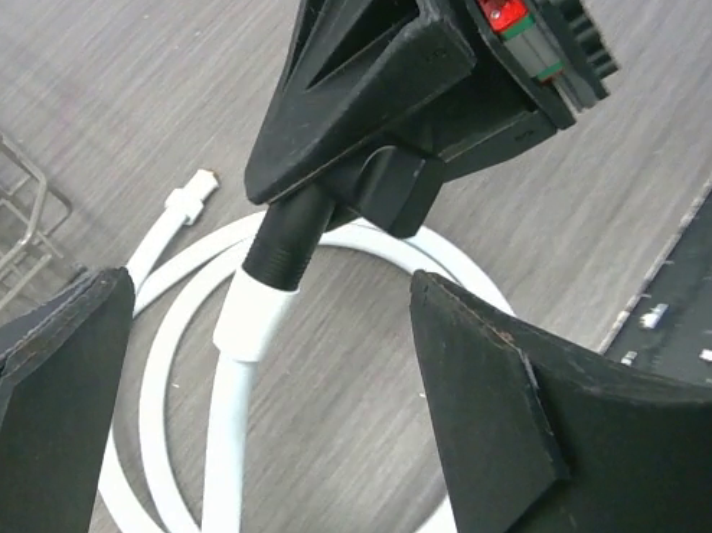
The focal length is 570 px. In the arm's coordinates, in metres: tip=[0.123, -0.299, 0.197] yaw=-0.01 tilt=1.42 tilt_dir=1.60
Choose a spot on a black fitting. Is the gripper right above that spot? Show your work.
Black fitting: at (293, 226)
Going straight down, the gripper lands at: (361, 417)
Offset right in the image ≈ 0.003 m
Offset up in the image ≈ 0.026 m
Image right, in the arm's axes = (cos(yaw), sin(yaw)) = (cos(-0.01), sin(-0.01)) = (1.000, -0.010)
Image up, in the arm's axes = (-sin(yaw), cos(yaw)) = (0.010, 1.000)
Move = offset right * image right + offset up * image up = 0.003 * (1.000, -0.010) + 0.026 * (0.010, 1.000) = (0.003, 0.026) m
Target = tip + move = (0.123, -0.299) + (0.003, 0.026) = (0.126, -0.273) m
Length of the move = sqrt(0.003^2 + 0.026^2) = 0.026 m
Lined up (within 0.02 m)? 0.026 >= 0.02, so no
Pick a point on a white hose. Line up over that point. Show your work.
White hose: at (219, 252)
Going straight down, the gripper lands at: (361, 417)
Offset right in the image ≈ -0.082 m
Offset up in the image ≈ 0.105 m
Image right, in the arm's axes = (cos(yaw), sin(yaw)) = (cos(-0.01), sin(-0.01)) = (1.000, -0.010)
Image up, in the arm's axes = (-sin(yaw), cos(yaw)) = (0.010, 1.000)
Move = offset right * image right + offset up * image up = -0.082 * (1.000, -0.010) + 0.105 * (0.010, 1.000) = (-0.081, 0.106) m
Target = tip + move = (0.123, -0.299) + (-0.081, 0.106) = (0.042, -0.193) m
Length of the move = sqrt((-0.081)^2 + 0.106^2) = 0.133 m
Lined up already (within 0.02 m)? 0.133 >= 0.02, so no
